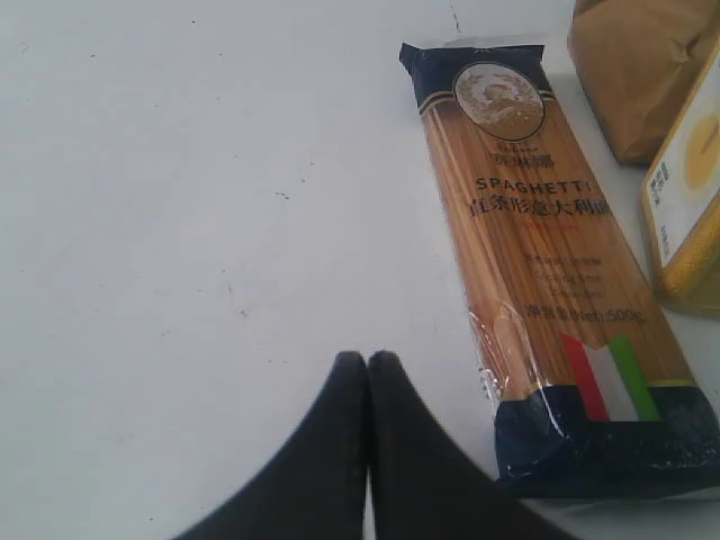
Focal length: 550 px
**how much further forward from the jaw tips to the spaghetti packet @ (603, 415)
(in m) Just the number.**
0.031

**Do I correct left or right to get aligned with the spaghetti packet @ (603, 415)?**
right

